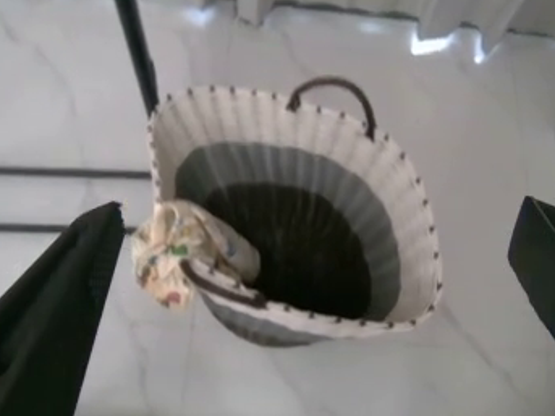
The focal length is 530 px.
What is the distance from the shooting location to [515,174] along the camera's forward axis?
4.525ft

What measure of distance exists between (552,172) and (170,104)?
3.471ft

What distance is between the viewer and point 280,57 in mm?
1445

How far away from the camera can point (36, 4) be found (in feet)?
4.721

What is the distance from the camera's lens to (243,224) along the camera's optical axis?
3.785 feet

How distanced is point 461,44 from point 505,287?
711 millimetres

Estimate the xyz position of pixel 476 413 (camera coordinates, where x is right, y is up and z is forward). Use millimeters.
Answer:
(437, -452, 1128)

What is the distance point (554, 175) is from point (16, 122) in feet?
4.559

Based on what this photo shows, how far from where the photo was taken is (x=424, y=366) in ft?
3.794

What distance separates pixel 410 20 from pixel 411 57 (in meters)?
0.121

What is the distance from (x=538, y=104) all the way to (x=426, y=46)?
35.2 cm

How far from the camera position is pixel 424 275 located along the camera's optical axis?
2.628 feet

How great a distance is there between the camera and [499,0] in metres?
1.372

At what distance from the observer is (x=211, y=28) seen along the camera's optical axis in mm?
1462

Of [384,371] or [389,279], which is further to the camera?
[384,371]

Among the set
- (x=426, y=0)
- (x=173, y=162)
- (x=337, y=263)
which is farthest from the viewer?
(x=426, y=0)

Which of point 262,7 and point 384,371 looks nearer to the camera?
point 384,371

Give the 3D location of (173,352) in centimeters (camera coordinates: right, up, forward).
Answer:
(-22.4, -31.2, 112.3)

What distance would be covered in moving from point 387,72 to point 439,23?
7.42 inches

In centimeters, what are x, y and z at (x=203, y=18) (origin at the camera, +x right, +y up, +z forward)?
(-20.6, 52.3, 147.1)

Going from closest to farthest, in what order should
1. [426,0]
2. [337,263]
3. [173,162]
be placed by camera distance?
[173,162], [337,263], [426,0]

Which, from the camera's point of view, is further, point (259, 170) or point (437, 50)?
point (437, 50)

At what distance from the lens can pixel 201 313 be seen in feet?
3.795
